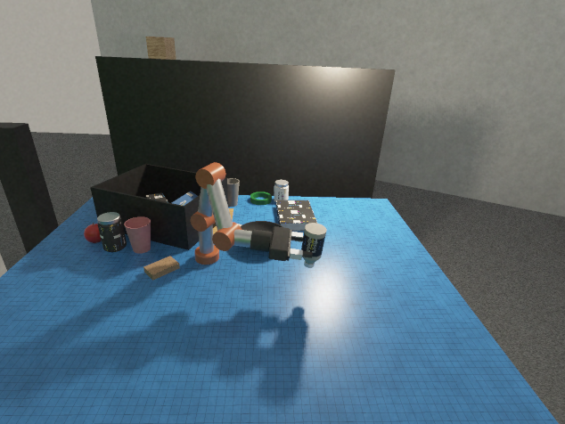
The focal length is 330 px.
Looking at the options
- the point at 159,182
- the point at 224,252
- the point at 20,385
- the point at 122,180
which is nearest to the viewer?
the point at 20,385

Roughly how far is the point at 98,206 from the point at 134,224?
199 millimetres

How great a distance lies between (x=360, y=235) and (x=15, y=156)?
213.0 centimetres

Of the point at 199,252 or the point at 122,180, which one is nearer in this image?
the point at 199,252

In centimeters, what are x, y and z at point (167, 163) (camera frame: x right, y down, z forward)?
(-62.1, -26.3, 179.7)

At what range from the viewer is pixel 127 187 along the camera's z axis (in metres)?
1.378

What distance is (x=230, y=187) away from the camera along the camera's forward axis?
1453mm

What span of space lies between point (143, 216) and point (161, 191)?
0.331 m

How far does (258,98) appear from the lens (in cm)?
166.3

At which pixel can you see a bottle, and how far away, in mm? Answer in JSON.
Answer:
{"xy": [313, 242], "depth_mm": 917}

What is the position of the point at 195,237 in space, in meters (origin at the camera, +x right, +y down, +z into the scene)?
(-0.317, 0.092, 1.206)

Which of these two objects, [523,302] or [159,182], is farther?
[523,302]

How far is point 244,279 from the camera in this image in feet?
3.444

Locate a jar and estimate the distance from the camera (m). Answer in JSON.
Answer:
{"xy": [281, 190], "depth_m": 1.521}

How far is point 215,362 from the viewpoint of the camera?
774 mm

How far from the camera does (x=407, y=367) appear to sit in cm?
78.6

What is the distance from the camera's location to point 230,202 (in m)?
1.494

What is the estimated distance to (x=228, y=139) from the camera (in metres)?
1.750

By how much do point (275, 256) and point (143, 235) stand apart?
0.497 meters
